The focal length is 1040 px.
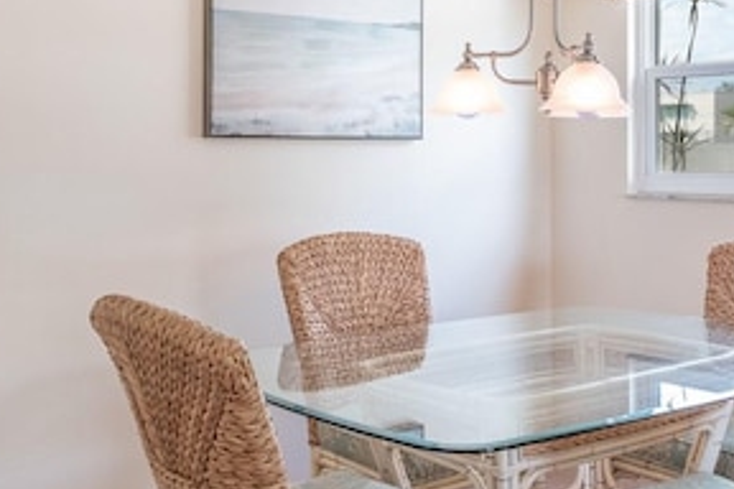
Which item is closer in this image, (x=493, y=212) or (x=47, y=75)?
(x=47, y=75)

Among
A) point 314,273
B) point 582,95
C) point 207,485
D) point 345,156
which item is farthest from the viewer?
point 345,156

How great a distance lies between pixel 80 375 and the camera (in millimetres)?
3272

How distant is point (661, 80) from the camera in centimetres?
408

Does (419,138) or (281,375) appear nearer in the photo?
(281,375)

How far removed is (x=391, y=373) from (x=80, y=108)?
138 cm

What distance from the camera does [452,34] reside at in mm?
4067

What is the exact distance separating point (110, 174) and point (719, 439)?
1926 mm

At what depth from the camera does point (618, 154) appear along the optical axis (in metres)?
4.15

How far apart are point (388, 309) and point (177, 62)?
1.06 meters

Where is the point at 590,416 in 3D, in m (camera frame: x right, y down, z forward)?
(0.44, 0.33, 2.09)

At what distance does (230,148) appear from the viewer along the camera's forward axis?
3.51 meters

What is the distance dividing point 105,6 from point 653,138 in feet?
7.16

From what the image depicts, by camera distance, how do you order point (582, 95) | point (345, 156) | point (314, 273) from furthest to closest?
1. point (345, 156)
2. point (314, 273)
3. point (582, 95)

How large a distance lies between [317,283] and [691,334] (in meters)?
1.07

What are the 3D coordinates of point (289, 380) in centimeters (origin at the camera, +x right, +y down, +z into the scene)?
(-18, 30, 240)

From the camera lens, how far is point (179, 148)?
3.41 meters

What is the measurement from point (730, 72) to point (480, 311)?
1342 mm

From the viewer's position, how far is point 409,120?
3.94 meters

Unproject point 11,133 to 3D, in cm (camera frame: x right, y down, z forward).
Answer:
(-105, -33, 307)

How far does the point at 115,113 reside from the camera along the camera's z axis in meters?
3.26

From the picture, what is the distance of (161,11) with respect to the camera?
3331 millimetres

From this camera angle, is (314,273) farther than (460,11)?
No
